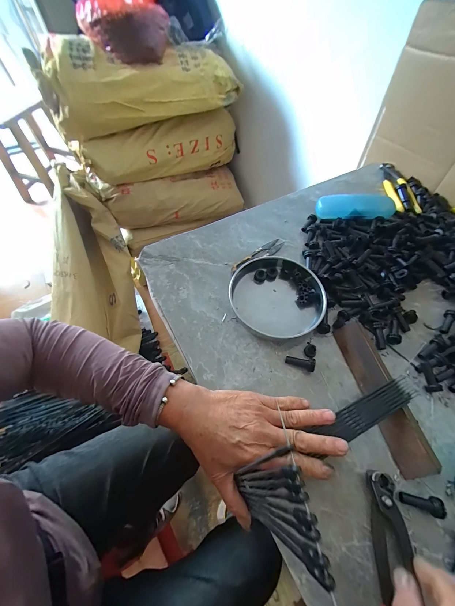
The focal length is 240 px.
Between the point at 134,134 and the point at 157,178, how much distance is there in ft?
0.536

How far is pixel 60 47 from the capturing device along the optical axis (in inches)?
34.11

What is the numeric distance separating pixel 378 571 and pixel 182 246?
0.474 meters

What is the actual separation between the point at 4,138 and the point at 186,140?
6.146ft

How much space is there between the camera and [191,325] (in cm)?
36.4

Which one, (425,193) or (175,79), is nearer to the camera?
(425,193)

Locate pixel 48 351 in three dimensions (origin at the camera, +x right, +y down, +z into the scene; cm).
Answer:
(-20.1, 5.5, 27.5)

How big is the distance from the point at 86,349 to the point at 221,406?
0.562 ft

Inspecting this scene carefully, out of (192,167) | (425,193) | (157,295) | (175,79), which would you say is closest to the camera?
(157,295)

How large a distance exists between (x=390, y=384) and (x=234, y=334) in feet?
0.668

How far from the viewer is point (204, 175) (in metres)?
1.126

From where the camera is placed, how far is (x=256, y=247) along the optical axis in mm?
445

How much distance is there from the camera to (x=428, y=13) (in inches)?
17.14

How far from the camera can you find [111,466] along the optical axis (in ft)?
1.416

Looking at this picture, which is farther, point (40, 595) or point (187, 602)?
point (187, 602)

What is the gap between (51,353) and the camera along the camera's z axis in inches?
10.82

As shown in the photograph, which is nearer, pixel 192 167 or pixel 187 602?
pixel 187 602

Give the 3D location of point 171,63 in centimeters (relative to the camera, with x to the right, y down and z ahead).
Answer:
(-19.7, -84.1, 86.0)

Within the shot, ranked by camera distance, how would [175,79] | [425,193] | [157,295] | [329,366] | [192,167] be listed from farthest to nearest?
[192,167], [175,79], [425,193], [157,295], [329,366]

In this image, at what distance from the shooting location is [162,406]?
265 mm

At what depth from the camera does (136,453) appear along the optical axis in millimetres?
445

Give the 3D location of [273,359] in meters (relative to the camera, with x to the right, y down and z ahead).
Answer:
(0.063, 0.079, 0.341)

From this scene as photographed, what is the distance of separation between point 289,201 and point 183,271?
28.1cm
